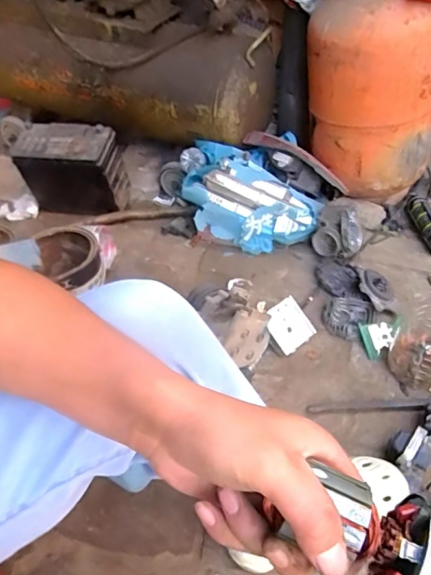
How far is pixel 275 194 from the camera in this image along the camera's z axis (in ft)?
3.68

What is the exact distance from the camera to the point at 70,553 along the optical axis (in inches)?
26.48

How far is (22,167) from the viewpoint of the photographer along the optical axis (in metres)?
1.13

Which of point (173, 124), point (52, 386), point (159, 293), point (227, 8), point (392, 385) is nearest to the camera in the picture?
point (52, 386)

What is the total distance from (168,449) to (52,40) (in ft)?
4.18

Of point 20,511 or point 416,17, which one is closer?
point 20,511

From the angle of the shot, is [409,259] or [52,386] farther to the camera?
[409,259]

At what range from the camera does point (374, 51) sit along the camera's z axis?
958 mm

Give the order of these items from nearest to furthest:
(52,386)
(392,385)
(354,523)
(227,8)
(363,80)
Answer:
(354,523), (52,386), (392,385), (363,80), (227,8)

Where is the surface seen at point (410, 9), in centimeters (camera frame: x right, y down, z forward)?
(38.9, -54.9, 91.4)

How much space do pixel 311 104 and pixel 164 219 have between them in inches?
18.34

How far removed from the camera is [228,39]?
1.15 m

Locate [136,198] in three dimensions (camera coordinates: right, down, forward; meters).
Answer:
(-0.220, -0.249, 1.321)

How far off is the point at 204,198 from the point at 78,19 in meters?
0.57

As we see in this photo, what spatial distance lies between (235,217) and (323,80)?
0.37 m

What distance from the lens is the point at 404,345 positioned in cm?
81.1

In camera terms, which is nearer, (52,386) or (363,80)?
(52,386)

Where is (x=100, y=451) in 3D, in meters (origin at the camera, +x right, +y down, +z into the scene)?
(-0.088, 0.127, 0.358)

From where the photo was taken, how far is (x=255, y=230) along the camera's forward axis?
1091 millimetres

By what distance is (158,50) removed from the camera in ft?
3.76

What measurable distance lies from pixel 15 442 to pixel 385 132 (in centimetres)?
101.5

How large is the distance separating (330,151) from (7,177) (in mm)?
982

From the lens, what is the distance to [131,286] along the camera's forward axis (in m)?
0.40
